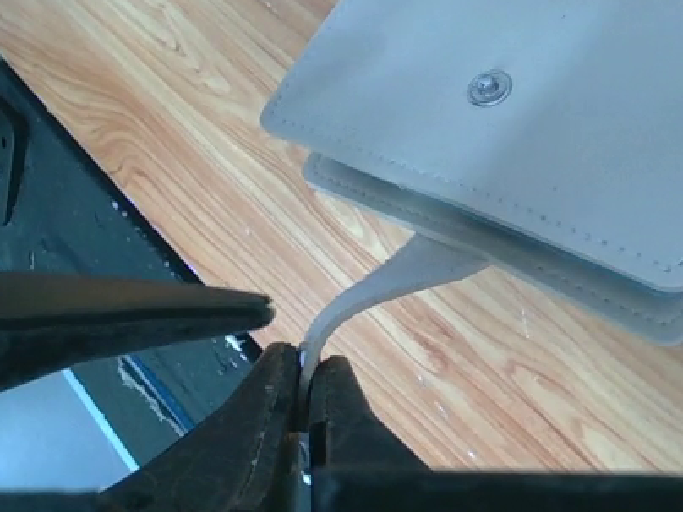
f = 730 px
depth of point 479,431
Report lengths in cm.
22.3 cm

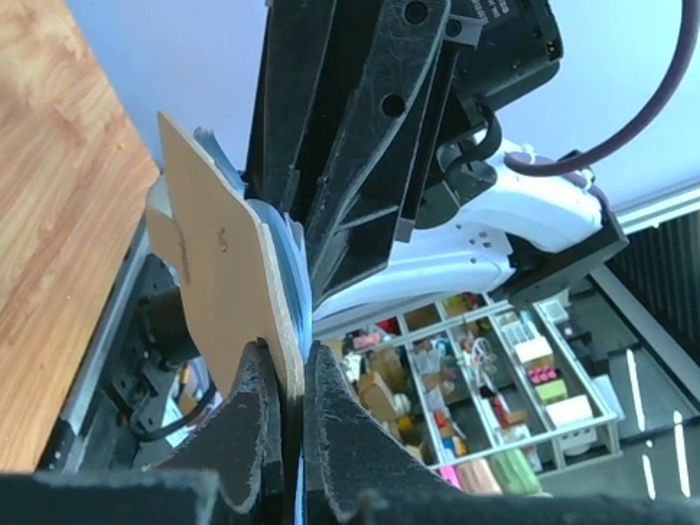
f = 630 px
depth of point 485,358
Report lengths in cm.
496.5 cm

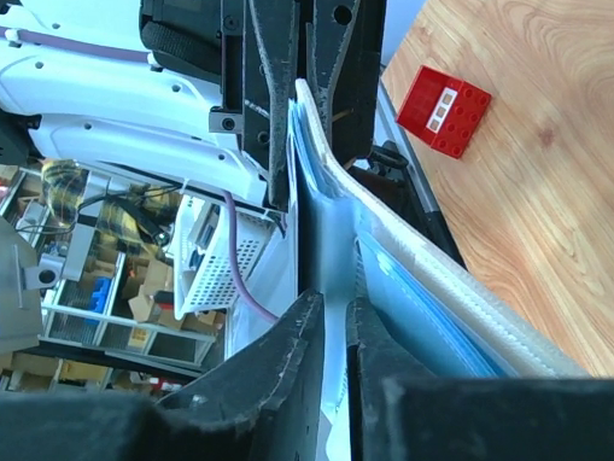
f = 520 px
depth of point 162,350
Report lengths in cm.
429.9 cm

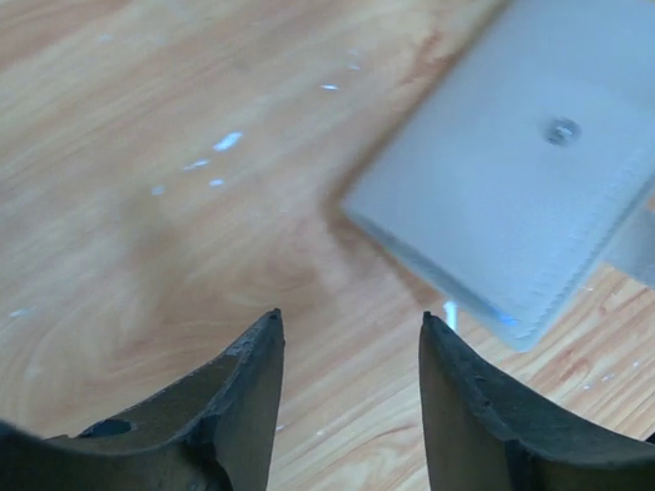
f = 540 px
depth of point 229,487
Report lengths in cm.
7.7 cm

